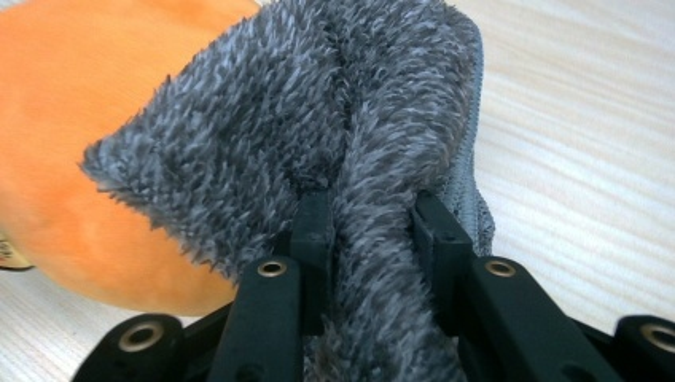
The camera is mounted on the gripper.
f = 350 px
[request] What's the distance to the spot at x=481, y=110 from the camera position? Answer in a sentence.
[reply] In this image, the depth of the spot at x=481, y=110 is roughly 0.207 m.
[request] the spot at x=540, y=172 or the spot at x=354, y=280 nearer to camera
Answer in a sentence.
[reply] In the depth comparison of the spot at x=540, y=172 and the spot at x=354, y=280, the closer one is the spot at x=354, y=280.
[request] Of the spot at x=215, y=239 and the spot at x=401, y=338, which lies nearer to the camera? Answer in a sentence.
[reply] Between the spot at x=401, y=338 and the spot at x=215, y=239, the nearer to the camera turns out to be the spot at x=401, y=338.
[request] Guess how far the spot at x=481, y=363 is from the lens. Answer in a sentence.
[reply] The depth of the spot at x=481, y=363 is 0.062 m.
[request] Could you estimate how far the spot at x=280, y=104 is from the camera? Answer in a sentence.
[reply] The camera depth at the spot at x=280, y=104 is 0.104 m.
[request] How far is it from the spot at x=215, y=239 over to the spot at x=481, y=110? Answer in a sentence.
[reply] A string stretched from the spot at x=215, y=239 to the spot at x=481, y=110 would measure 0.177 m.
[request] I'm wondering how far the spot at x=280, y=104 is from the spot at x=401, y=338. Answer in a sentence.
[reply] Taking depth into account, the spot at x=401, y=338 and the spot at x=280, y=104 are 0.072 m apart.
